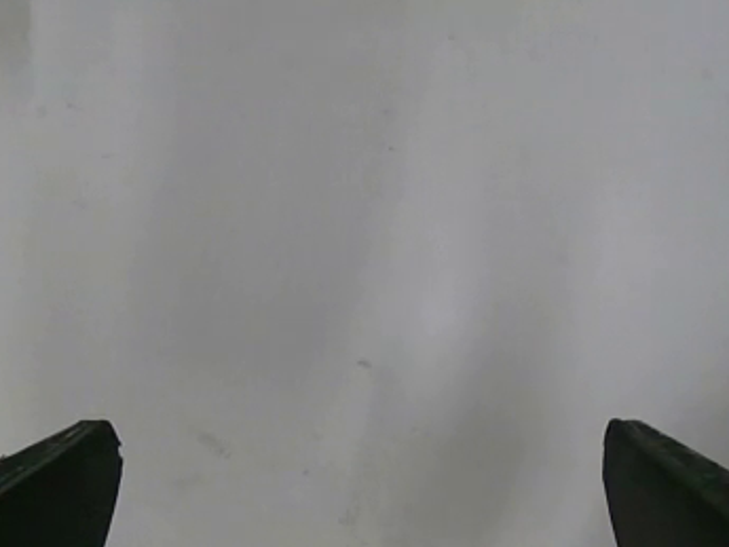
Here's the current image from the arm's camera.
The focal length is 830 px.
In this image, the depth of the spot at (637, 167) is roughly 19.8 cm.
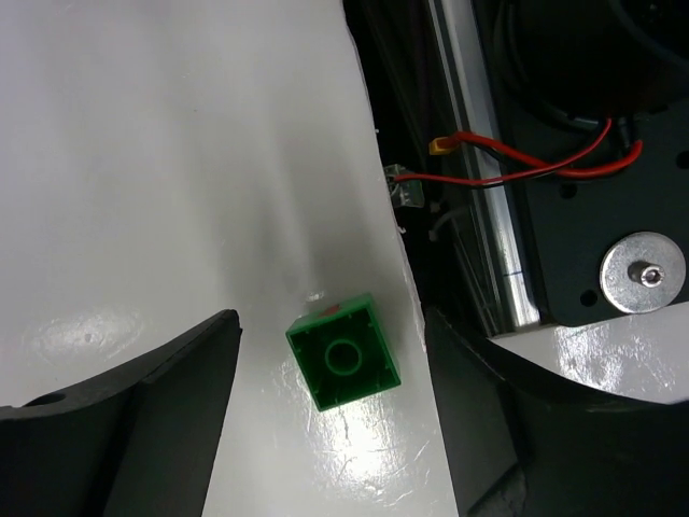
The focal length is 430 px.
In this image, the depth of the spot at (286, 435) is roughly 17.9 cm.
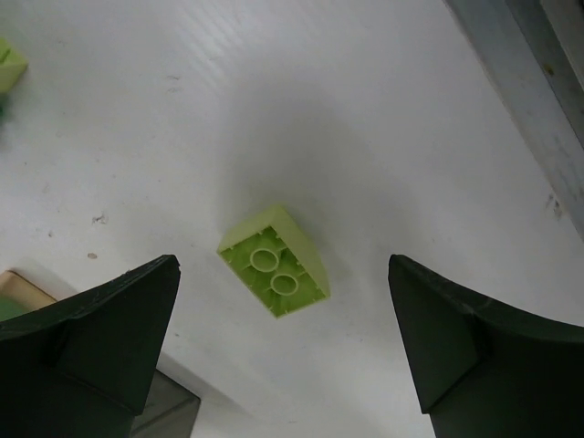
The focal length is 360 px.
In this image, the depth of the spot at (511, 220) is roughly 16.0 cm.
